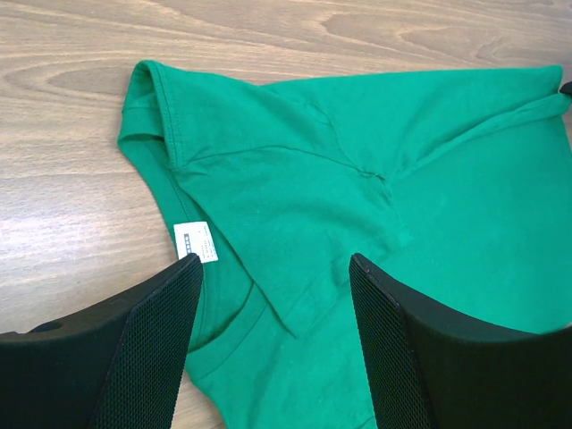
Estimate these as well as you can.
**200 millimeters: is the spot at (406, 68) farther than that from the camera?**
Yes.

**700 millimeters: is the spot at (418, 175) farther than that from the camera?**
No.

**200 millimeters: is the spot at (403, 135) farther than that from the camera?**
Yes.

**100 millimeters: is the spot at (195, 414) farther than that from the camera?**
Yes.

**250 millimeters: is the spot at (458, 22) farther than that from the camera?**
Yes.

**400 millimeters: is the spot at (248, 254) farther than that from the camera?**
No.

